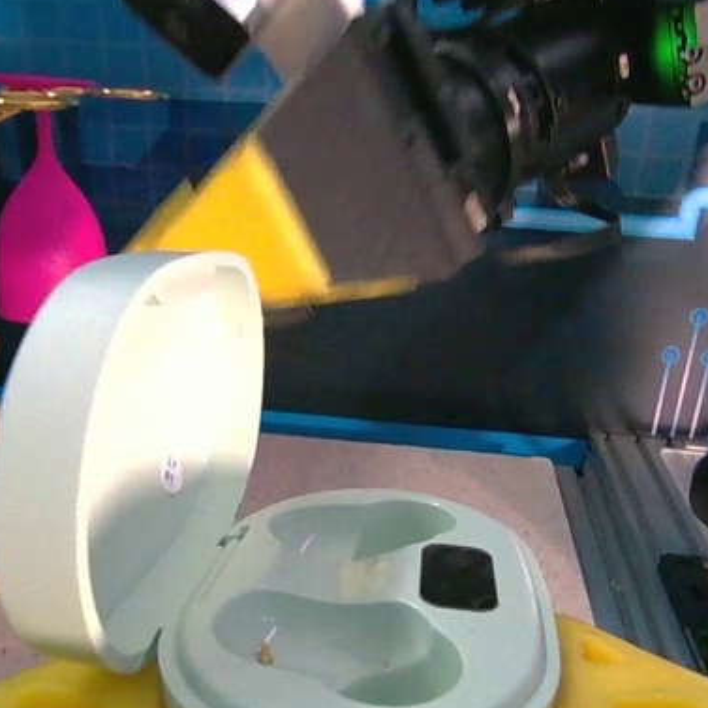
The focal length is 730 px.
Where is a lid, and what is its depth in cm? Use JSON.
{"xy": [128, 427], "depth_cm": 8.3}
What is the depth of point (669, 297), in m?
0.669
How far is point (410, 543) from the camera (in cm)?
9.1
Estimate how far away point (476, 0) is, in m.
0.239
